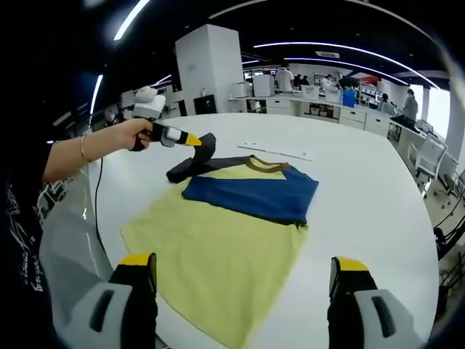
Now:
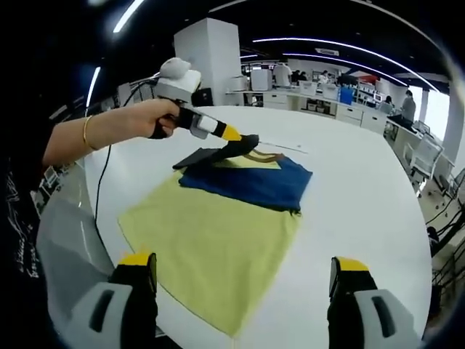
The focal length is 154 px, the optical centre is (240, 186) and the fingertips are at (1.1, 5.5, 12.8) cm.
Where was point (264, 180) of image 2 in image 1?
[269, 192]
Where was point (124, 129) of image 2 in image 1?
[113, 143]
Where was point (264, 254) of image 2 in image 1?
[269, 268]
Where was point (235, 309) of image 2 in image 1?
[239, 323]
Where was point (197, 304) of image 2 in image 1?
[200, 318]
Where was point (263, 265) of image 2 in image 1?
[268, 278]
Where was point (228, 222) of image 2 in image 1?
[232, 236]
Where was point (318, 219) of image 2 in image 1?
[325, 232]
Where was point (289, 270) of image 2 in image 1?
[295, 284]
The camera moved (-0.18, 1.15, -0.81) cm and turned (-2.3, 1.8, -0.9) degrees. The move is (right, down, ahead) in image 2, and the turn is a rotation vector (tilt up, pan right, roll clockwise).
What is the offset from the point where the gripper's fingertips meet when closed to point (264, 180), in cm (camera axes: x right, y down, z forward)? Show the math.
In image 1: (269, 192)
Lens distortion: small
Without the rotation = (269, 192) rotated by (2.3, -1.8, 0.9) degrees = (264, 186)
Disparity in y = 186 − 180 = 6 px, too small to triangulate
Depth ≈ 35.4 cm
Right of the camera = (x − centre x) × depth / focal length = (264 − 240) × 35.4 / 154 = 5.5 cm
Down from the camera = (y − centre y) × depth / focal length = (180 − 186) × 35.4 / 154 = -1.4 cm
Offset = (right, down, depth) − fingertips = (5.5, -1.4, 35.4) − (1.1, 5.5, 12.8) = (4.4, -6.9, 22.6) cm
Between the fingers? no
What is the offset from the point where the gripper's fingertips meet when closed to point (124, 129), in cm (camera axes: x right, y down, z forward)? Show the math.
In image 1: (113, 143)
Lens distortion: too large to triangulate
Depth ≈ 15.5 cm
Right of the camera ≈ -15.9 cm
Down from the camera ≈ -7.7 cm
Offset = (right, down, depth) − fingertips = (-15.9, -7.7, 15.5) − (1.1, 5.5, 12.8) = (-17.0, -13.2, 2.7) cm
Between the fingers? no
